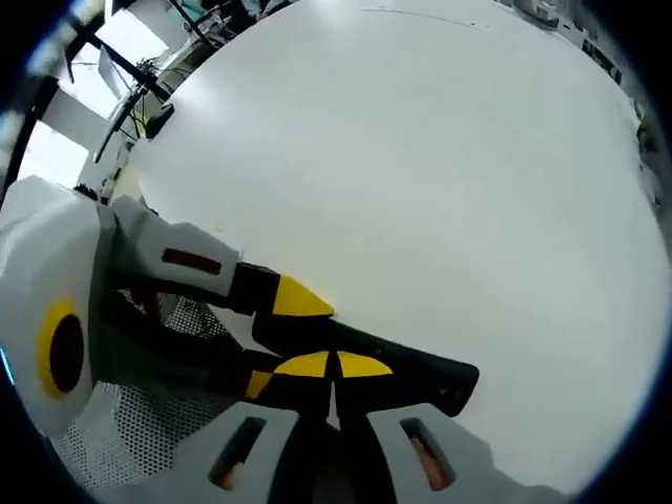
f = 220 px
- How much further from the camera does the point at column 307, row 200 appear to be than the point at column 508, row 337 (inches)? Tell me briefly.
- Around 2.5 inches, I think.
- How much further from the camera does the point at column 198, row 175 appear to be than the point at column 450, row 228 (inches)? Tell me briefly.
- Around 3.5 inches, I think.
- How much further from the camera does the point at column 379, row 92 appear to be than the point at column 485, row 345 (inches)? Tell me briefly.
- Around 2.6 inches, I think.
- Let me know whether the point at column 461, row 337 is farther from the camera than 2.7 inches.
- yes
